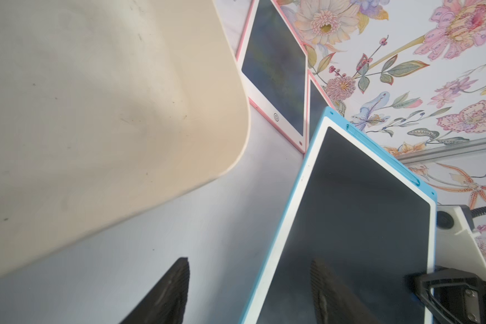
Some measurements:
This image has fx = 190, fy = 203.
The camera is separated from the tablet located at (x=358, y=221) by 7 in.
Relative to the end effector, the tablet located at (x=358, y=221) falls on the right.
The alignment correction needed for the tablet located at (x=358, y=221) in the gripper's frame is 4 in right and 2 in down.
